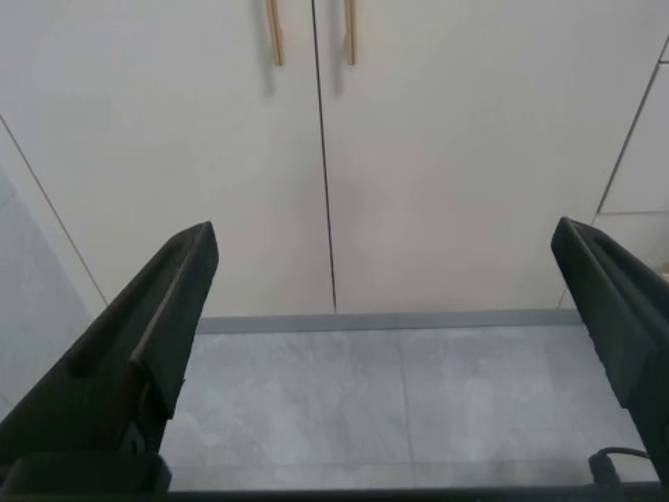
Query: Between the grey tiled floor at (370,391) and the double doors at (466,155), which is further from where the shot was taken?
Result: grey tiled floor
Query: The spot at pixel (287,430) or the spot at pixel (586,144): which one is nearer the camera?
Result: spot at pixel (586,144)
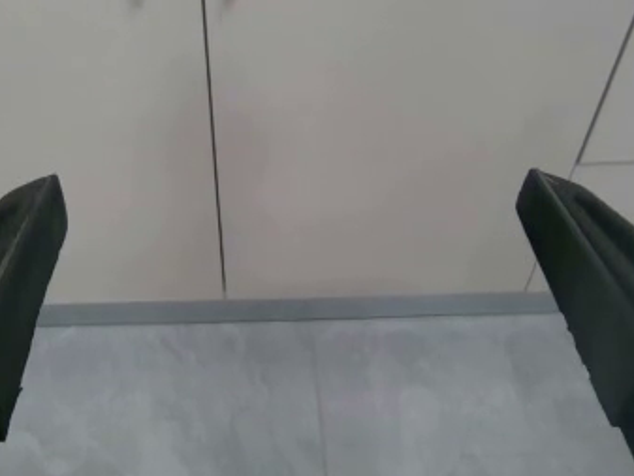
Query: The spot at pixel (516,140) or the grey floor at (271,420): which one is nearer the camera?
Result: spot at pixel (516,140)
